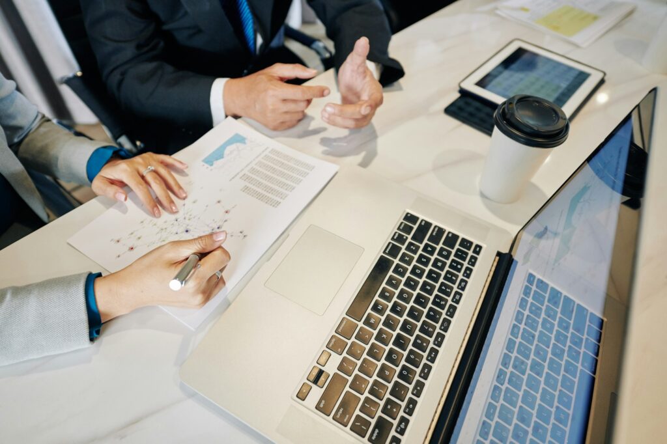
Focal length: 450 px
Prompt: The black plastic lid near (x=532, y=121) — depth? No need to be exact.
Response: 19 in

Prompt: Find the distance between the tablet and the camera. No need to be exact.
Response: 28 in

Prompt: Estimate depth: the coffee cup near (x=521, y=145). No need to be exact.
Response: 19 in

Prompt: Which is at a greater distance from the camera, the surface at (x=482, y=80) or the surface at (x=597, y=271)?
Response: the surface at (x=482, y=80)

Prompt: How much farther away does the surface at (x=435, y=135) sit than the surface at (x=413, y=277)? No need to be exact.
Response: 7 in

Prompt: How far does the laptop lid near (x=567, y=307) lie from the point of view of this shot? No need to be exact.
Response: 17 in

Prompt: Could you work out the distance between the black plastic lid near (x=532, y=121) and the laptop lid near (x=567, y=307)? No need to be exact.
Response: 8 in

